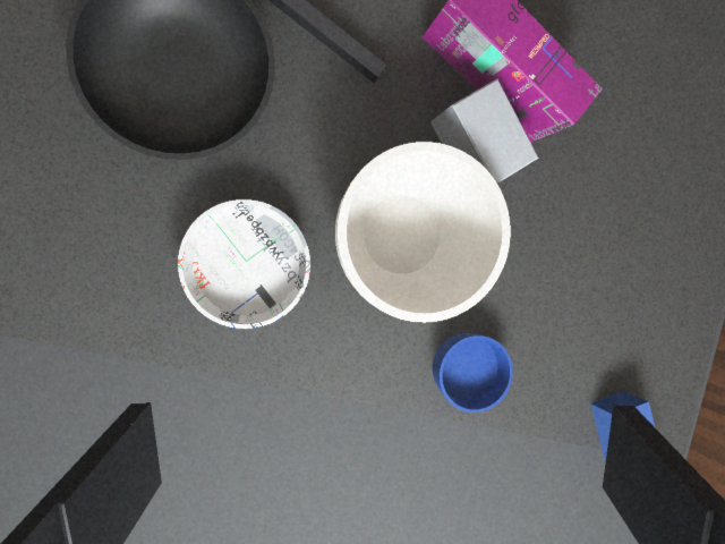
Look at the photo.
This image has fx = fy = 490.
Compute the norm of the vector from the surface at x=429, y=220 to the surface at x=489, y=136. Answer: 5.9 cm.
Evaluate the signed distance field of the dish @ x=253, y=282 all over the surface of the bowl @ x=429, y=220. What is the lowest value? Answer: 1.7 cm.
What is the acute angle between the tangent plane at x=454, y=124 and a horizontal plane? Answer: 89 deg.
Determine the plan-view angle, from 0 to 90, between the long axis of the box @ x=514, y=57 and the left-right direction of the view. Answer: 40 deg.
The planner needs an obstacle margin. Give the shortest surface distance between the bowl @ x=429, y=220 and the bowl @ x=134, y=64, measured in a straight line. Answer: 5.6 cm.
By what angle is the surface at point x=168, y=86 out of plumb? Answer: 90 deg.
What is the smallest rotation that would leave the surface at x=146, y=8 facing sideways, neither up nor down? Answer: 49 deg.
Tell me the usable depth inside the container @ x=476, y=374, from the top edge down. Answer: 1.4 cm.
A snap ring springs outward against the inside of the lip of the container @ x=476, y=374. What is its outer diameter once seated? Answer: 4.2 cm.
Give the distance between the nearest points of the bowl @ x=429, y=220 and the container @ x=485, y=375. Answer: 2.7 cm.
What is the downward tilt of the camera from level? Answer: 79 deg.
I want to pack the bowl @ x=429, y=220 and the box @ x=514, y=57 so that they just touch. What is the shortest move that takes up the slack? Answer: 5.1 cm.
